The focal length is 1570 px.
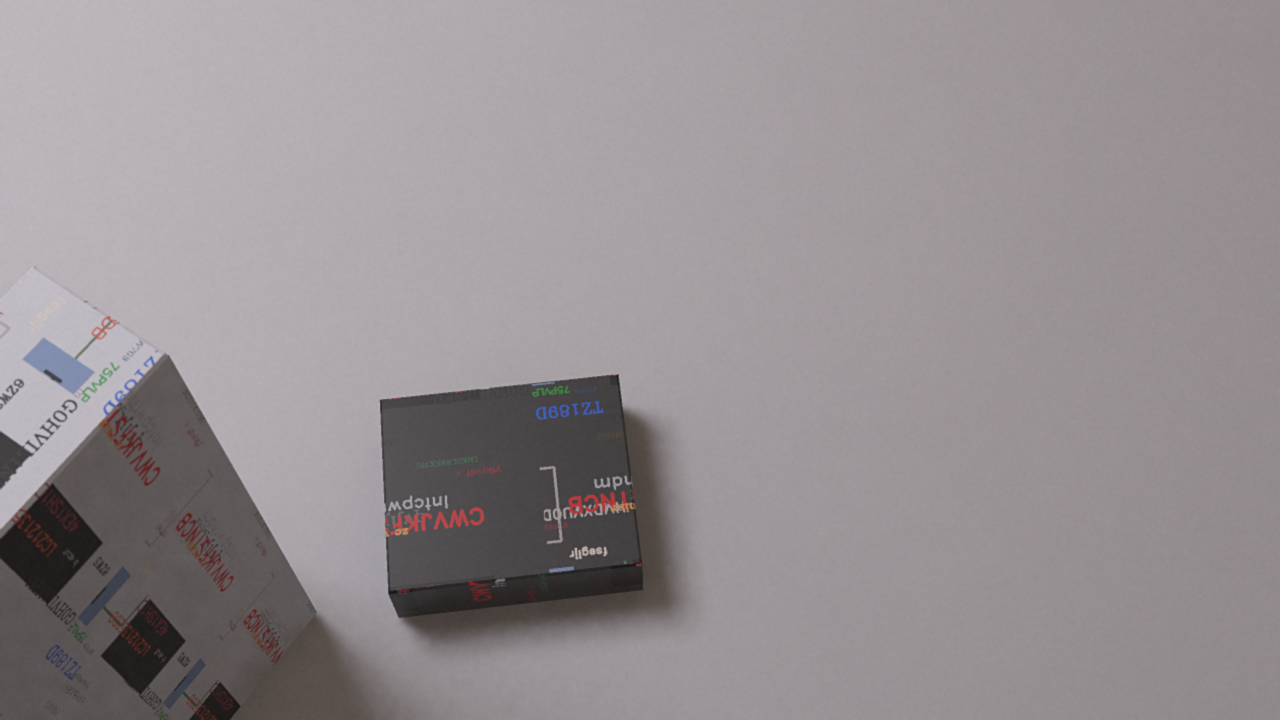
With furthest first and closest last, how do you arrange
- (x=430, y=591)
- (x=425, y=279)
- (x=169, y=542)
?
(x=425, y=279) → (x=430, y=591) → (x=169, y=542)

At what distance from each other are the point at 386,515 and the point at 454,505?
2.1cm

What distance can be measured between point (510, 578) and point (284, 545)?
0.081 meters

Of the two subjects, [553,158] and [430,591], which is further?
[553,158]

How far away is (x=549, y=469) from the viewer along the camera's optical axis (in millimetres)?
488

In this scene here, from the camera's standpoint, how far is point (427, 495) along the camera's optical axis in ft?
1.589

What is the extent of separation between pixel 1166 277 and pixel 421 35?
0.288 metres

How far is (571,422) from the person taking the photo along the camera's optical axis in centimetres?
49.6

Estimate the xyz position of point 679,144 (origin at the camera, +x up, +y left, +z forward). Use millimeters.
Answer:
(79, -14, 575)

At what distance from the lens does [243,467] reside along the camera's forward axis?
1.689 ft

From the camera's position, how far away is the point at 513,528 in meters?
0.479

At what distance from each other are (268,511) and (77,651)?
13.7 cm

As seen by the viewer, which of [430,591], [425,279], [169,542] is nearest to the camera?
[169,542]

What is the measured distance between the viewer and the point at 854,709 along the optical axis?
0.476 m

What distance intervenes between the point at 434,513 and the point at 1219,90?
33.2 cm

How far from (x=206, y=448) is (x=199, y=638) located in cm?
7.6

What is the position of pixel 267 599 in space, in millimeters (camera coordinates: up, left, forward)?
(-69, 107, 453)

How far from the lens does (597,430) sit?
494mm

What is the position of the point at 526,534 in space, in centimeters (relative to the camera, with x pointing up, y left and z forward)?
(-5.3, 3.5, 47.8)

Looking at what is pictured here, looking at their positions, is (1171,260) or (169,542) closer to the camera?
(169,542)

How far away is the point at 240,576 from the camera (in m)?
0.429

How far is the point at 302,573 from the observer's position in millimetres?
498

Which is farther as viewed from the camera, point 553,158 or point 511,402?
point 553,158
